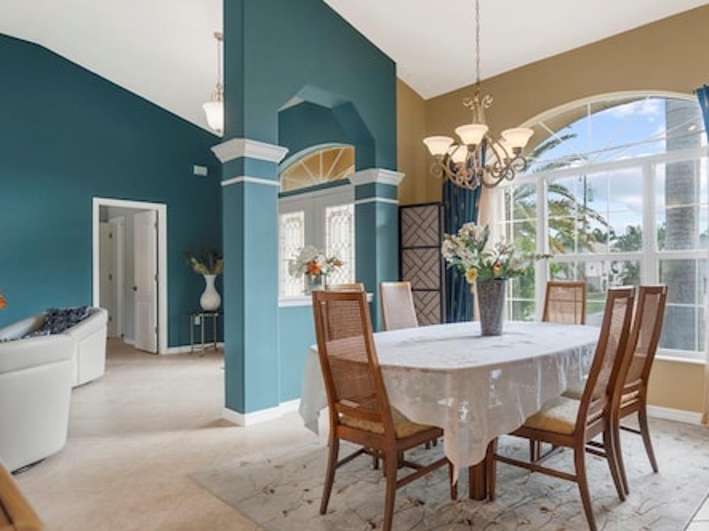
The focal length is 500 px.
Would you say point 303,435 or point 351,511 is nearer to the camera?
point 351,511

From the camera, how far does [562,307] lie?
3446 mm

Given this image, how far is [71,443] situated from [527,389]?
3.06 meters

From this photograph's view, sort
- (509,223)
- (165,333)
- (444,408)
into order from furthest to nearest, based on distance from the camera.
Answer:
(165,333), (509,223), (444,408)

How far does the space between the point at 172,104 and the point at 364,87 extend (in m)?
3.32

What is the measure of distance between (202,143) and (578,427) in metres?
6.75

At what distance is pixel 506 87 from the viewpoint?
4603mm

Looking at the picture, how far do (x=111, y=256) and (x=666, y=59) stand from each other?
27.5 feet

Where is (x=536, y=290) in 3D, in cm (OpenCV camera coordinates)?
(167, 23, 445)

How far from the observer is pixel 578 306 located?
3340 millimetres

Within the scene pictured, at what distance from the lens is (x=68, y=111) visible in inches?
253

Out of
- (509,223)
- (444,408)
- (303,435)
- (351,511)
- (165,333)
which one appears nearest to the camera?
(444,408)

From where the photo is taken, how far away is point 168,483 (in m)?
2.87

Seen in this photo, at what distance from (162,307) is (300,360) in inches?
136

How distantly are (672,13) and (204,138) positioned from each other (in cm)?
607

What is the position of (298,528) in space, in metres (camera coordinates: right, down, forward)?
(-0.24, 1.17, 2.29)

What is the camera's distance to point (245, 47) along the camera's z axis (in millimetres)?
3872

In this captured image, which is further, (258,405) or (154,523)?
(258,405)

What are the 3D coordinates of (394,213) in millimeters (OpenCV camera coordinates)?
(420, -530, 5113)

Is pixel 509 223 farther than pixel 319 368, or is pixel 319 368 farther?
pixel 509 223

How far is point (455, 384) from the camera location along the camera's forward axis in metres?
1.95

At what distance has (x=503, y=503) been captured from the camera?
2.40 metres

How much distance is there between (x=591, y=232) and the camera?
160 inches
